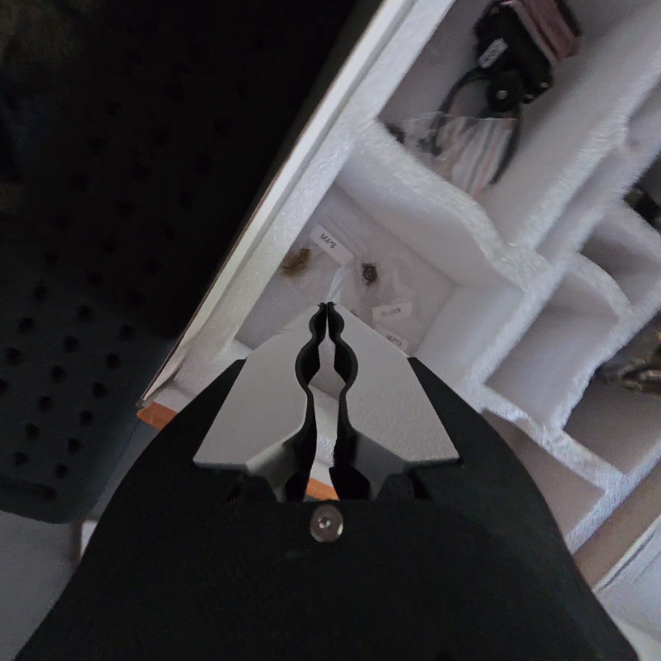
between pixel (537, 383) and pixel (266, 227) which is further from camera pixel (537, 383)
From where the camera sits, does pixel (1, 350) lie nearer than pixel (258, 354)? Yes or no? no
What's the distance from my viewpoint to pixel (150, 22) (metres)? 0.135
How far are pixel (307, 441) and pixel (1, 350) from each other (metres)? 0.202
If I'm looking through this camera, how far away is pixel (307, 441) (metres)? 0.075
